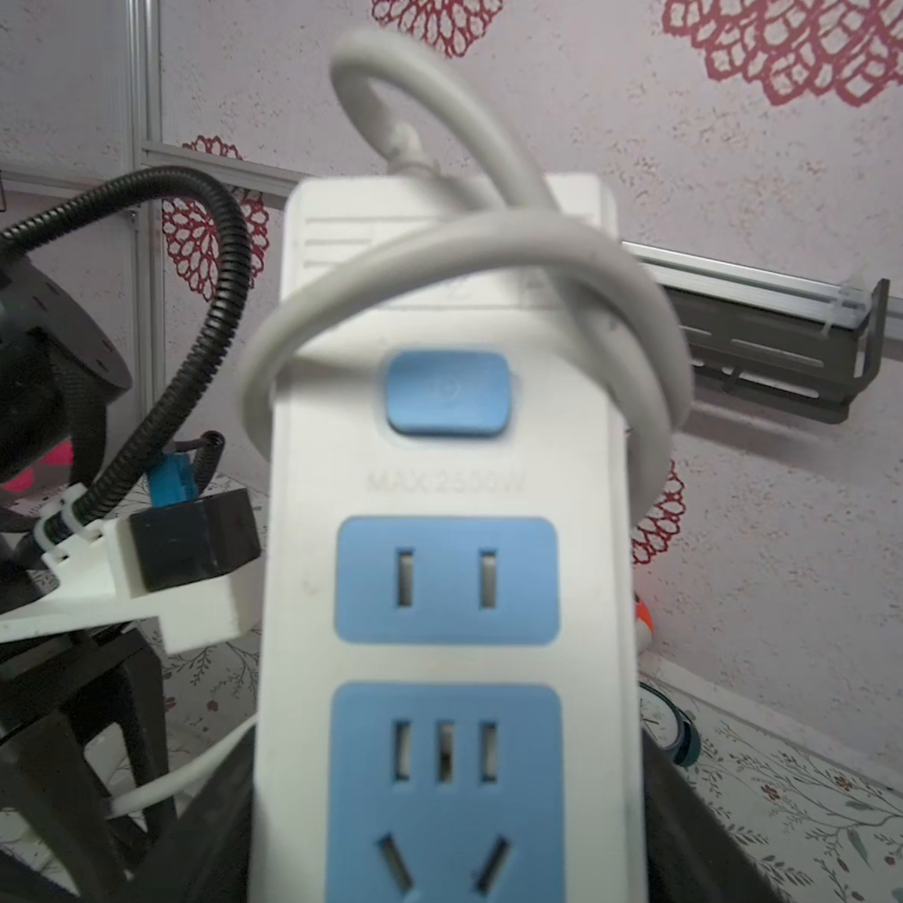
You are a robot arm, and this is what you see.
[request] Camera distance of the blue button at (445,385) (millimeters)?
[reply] 76 mm.
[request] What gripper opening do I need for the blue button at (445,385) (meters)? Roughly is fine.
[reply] 0.01 m.
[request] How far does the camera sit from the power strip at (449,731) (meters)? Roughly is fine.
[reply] 0.07 m.
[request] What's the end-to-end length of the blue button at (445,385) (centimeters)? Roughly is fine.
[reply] 2 cm.
